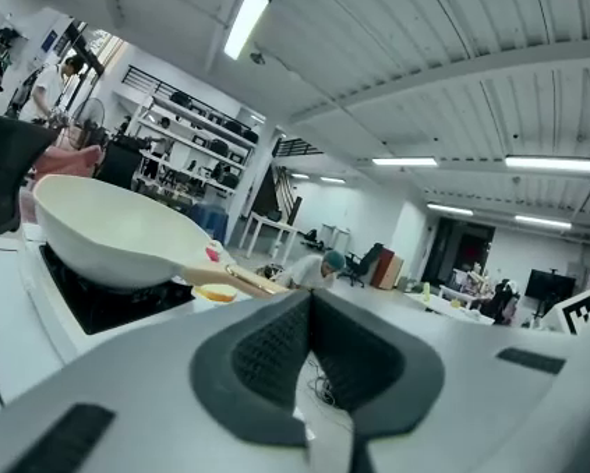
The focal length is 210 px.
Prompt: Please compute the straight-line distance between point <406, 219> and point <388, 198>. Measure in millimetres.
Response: 688 millimetres

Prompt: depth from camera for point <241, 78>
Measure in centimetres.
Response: 282.7 centimetres

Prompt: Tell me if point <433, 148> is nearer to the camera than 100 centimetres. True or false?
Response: false

